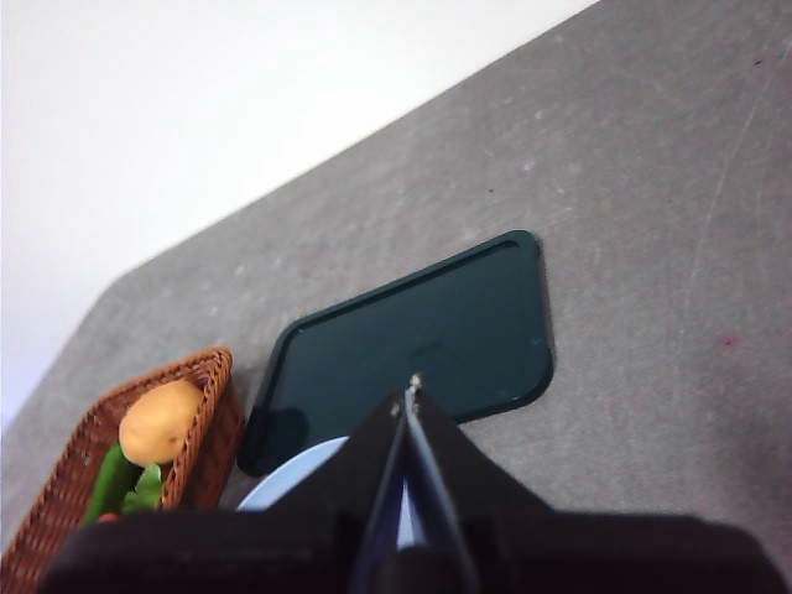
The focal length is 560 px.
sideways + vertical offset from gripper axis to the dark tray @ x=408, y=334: 0.002 m right, 0.114 m down.
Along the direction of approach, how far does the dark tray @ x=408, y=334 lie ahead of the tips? 0.289 m forward.
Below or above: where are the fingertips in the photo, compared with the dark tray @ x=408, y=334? Below.
